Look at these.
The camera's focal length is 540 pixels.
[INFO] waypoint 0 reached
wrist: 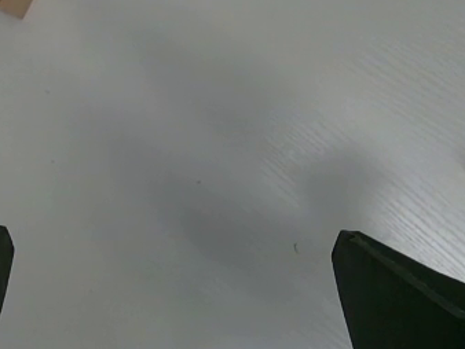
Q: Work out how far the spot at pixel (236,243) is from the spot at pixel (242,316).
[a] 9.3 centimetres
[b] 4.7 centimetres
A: [b]
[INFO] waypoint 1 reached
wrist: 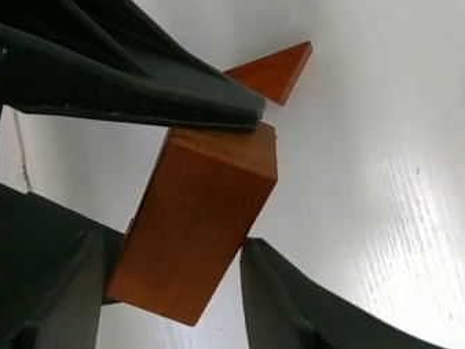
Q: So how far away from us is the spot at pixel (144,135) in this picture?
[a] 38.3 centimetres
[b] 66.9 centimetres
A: [a]
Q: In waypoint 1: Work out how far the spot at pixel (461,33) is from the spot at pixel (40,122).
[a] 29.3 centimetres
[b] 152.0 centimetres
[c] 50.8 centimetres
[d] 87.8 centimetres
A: [a]
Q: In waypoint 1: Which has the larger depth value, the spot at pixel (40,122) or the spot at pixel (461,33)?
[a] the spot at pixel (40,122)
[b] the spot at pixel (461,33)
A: [a]
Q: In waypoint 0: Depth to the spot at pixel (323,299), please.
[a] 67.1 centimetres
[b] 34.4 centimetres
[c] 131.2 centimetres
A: [b]
